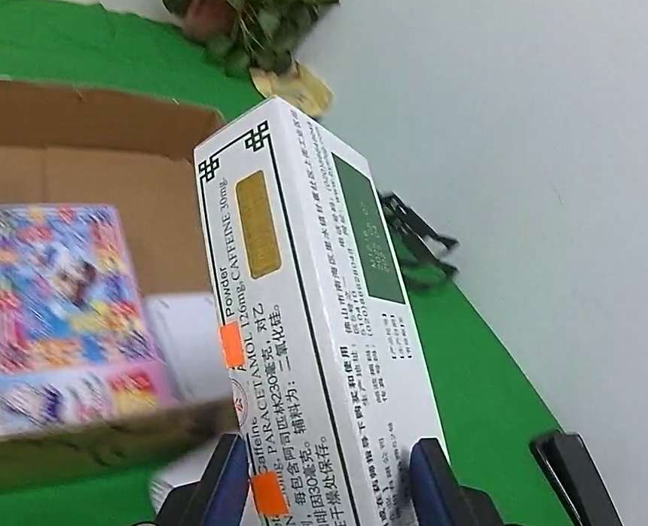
Estimate the camera's range to the open cardboard box located at (24, 98). Use a full sentence.
The open cardboard box located at (24, 98) lies at roughly 359 millimeters from the camera.
Less than 500 millimeters between the lens and the colourful flat pack located at (54, 308)? Answer yes or no.
yes
In this image, is the long white medicine box located at (310, 293) over 200 millimeters away from the camera? Answer yes or no.
no
Guess how far point (546, 167) is from the lens. Use a full sentence.
Point (546, 167) is at a depth of 546 millimeters.
Is point (555, 0) at a shallower depth than point (453, 505)? Answer yes or no.
no
